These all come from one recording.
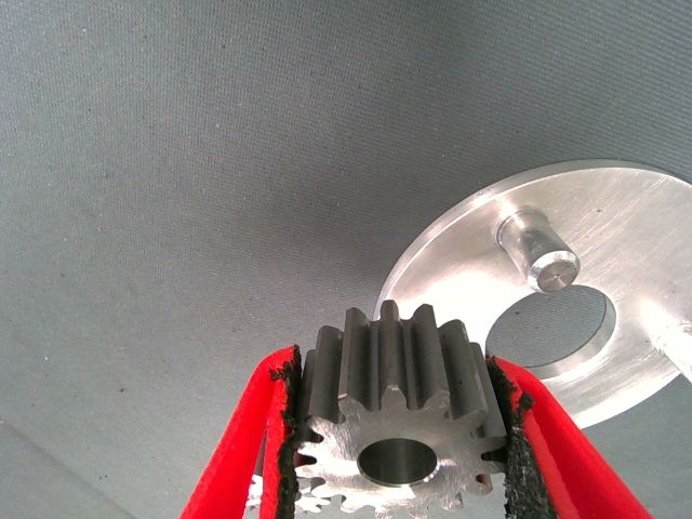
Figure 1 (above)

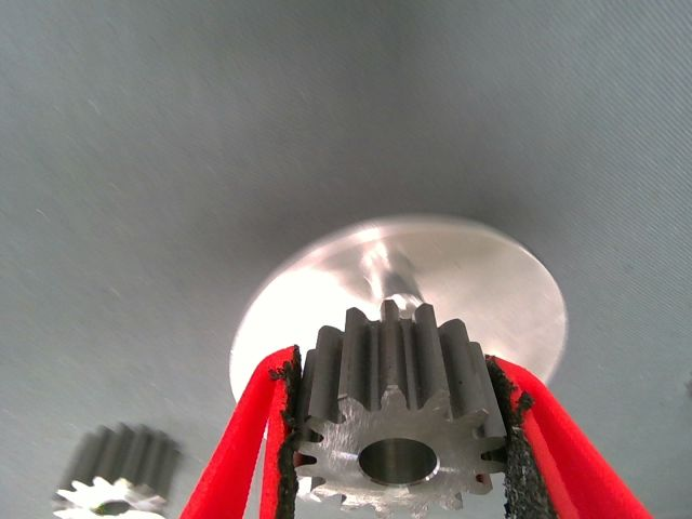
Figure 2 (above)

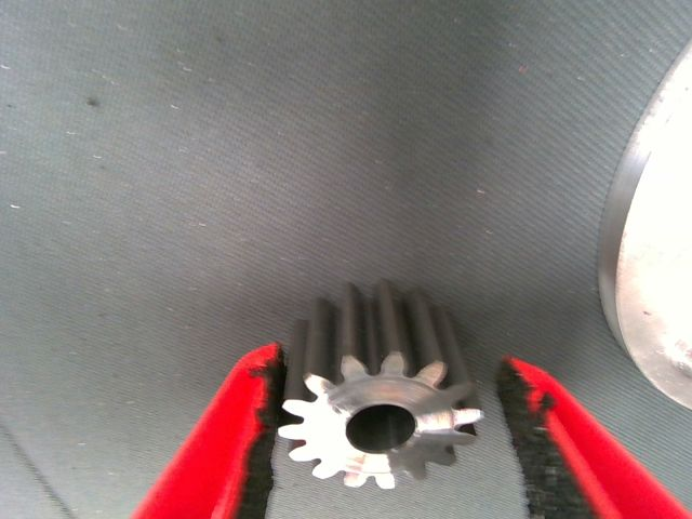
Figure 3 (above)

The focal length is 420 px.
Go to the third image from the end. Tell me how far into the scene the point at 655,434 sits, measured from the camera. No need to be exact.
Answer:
Roughly 210 millimetres from the viewpoint.
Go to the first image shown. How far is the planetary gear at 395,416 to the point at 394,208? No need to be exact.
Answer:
Estimated: 76 millimetres.
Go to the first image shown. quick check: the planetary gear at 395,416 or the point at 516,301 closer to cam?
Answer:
The planetary gear at 395,416 sits closer.
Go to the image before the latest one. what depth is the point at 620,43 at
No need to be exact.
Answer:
Looks like 118 millimetres.
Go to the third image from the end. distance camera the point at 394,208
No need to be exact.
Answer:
The depth is 135 millimetres.
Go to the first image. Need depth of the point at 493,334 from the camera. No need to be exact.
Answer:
About 165 millimetres from the camera.
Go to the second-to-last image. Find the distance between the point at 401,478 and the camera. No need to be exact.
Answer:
I'd say 85 millimetres.
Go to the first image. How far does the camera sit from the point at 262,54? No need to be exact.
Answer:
That's 108 millimetres.
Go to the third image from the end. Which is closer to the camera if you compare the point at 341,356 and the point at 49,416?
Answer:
The point at 341,356 is nearer the lens.
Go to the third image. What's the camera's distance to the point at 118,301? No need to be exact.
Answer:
97 millimetres, roughly.
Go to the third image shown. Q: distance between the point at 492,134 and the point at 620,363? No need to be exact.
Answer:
The distance is about 76 millimetres.
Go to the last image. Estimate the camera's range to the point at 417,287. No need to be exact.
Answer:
Around 98 millimetres.
